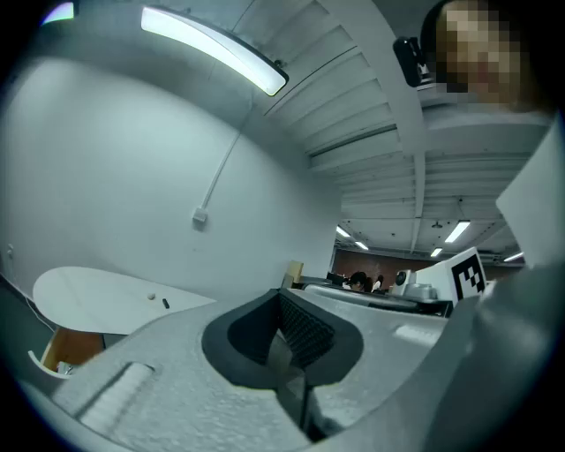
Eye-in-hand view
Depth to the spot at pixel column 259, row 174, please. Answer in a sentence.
That's 124 centimeters.
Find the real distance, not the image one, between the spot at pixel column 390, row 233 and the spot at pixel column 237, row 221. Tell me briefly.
Approximately 424 centimeters.
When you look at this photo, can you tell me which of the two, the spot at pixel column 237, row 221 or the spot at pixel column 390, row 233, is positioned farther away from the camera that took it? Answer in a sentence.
The spot at pixel column 390, row 233 is the farther one.
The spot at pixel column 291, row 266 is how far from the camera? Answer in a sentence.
That's 146 centimeters.
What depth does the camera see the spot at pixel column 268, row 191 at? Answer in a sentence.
The camera is 131 centimeters from the spot at pixel column 268, row 191.
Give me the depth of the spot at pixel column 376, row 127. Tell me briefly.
Around 100 centimeters.
